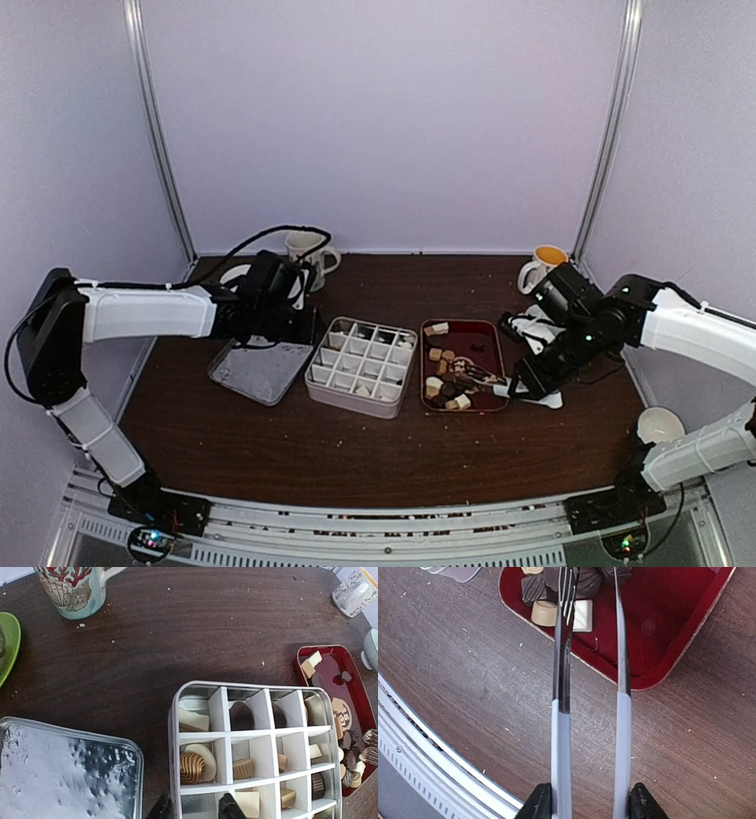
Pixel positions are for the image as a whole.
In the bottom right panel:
Does aligning the hand with the dark red tray at <689, 582> involve moving right? Answer: Yes
Would moving the gripper 5.6 centimetres in its pointing direction leave it still before the dark red tray at <689, 582>? Answer: Yes
